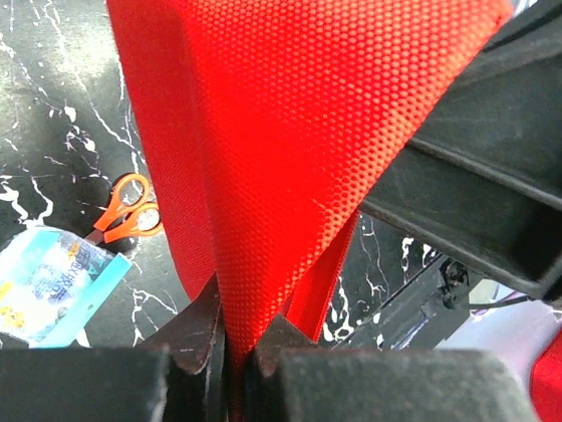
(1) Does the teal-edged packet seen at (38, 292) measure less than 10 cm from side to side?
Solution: Yep.
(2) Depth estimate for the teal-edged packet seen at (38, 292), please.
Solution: Roughly 23.5 cm.
